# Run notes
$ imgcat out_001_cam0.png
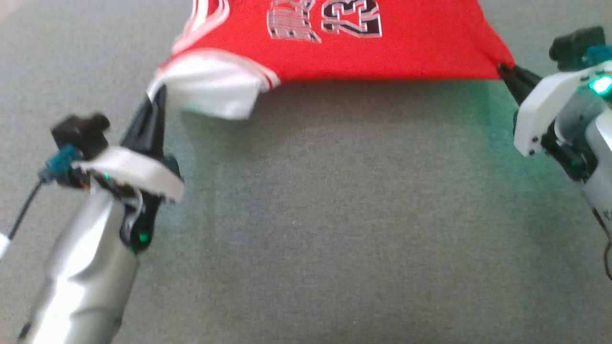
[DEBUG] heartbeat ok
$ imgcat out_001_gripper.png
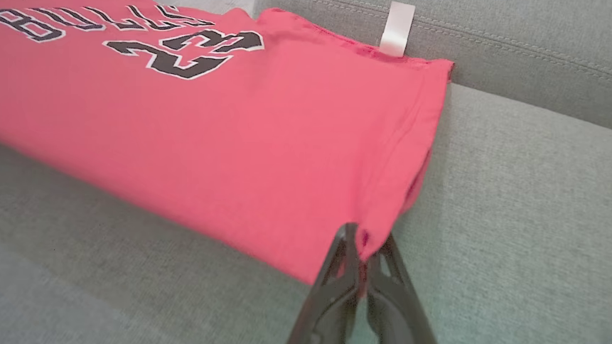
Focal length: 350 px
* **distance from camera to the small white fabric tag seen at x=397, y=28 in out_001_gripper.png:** 35.9 cm
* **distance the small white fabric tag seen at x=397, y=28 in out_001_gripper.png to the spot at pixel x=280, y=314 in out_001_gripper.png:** 31.1 cm
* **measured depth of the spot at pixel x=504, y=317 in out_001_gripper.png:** 14.1 cm
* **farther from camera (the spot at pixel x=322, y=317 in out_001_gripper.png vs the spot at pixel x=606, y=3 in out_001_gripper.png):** the spot at pixel x=606, y=3 in out_001_gripper.png
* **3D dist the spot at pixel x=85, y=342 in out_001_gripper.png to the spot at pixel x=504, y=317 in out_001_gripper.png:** 18.3 cm
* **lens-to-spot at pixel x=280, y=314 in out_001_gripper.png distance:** 15.1 cm
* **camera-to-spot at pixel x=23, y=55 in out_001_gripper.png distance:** 22.3 cm
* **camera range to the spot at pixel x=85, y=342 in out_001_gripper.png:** 15.5 cm
